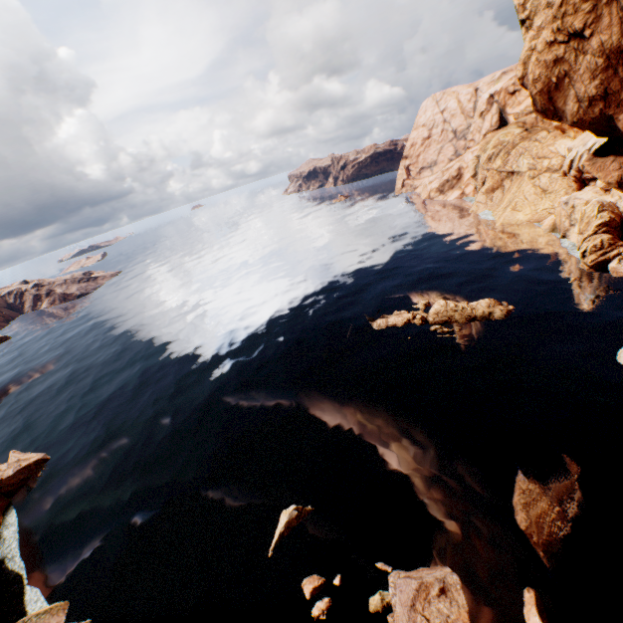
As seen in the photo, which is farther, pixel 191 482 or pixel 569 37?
pixel 191 482

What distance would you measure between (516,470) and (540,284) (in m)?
29.6

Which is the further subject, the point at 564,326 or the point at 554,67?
the point at 564,326

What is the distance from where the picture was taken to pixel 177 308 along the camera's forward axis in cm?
7834

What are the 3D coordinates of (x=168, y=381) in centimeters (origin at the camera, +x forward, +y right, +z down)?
(4946, -2210, 1085)

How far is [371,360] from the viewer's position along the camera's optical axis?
1559 inches

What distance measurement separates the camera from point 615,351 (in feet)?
99.3

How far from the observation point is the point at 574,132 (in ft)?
195

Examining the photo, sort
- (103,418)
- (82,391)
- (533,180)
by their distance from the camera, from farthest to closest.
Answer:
(533,180), (82,391), (103,418)

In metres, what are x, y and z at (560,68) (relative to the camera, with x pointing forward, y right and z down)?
(16.71, 13.15, -12.84)

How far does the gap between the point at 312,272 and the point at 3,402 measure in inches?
2558

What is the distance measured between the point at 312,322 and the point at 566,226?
43771 mm

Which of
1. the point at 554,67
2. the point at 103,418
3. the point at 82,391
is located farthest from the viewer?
the point at 82,391

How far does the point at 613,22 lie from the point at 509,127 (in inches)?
2930

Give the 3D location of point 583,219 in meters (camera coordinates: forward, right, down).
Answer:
(42.38, 36.44, -12.34)

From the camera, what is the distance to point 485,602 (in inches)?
716

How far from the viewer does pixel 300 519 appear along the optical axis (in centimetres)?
2520

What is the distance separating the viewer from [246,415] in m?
37.6

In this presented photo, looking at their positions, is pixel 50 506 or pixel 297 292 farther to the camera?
pixel 297 292

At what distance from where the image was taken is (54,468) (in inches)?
1555

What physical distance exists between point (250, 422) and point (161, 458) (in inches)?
410

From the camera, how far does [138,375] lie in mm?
53884

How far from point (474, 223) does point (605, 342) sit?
45.1 metres
